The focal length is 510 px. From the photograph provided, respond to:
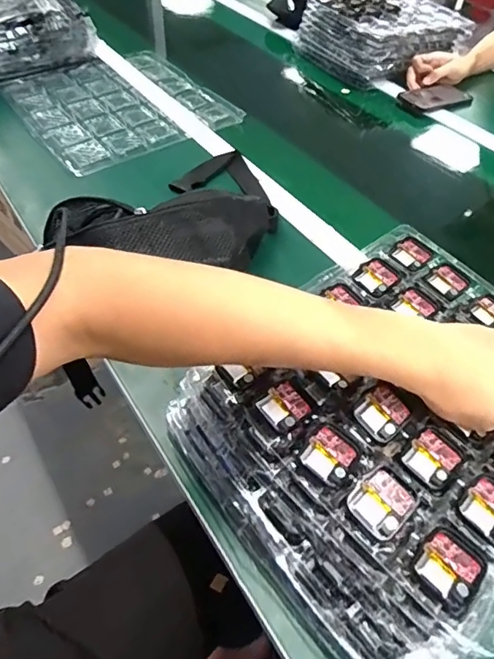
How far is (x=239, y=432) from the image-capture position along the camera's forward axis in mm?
406

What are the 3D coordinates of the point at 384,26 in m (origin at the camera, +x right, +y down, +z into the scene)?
(0.282, -0.621, 0.944)

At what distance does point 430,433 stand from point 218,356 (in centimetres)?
17.3

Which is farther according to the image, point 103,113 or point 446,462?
point 103,113

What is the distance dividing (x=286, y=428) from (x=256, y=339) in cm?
7.6

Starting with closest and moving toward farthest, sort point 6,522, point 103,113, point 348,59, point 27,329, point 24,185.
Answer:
point 27,329
point 24,185
point 103,113
point 348,59
point 6,522

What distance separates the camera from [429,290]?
486 mm

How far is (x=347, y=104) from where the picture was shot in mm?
1070

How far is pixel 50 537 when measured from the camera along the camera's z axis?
45.74 inches

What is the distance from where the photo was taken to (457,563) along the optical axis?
328 millimetres

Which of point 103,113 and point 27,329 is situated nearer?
point 27,329

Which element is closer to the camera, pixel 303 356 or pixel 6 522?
pixel 303 356

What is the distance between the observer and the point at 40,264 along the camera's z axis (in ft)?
1.10

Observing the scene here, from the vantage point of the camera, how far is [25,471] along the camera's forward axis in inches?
48.71

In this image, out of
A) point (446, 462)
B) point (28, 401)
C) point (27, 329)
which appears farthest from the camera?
point (28, 401)

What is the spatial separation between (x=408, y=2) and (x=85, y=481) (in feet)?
4.29

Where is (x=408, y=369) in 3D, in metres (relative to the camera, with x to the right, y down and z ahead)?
(0.116, 0.027, 0.356)

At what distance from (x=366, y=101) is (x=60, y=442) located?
40.58 inches

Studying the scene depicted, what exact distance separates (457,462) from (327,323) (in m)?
0.14

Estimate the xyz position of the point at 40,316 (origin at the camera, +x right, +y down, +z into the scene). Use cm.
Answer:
(-11.4, -0.9, 29.7)

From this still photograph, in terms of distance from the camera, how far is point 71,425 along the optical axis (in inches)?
50.39

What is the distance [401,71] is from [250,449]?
910 mm

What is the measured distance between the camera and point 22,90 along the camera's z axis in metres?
0.91
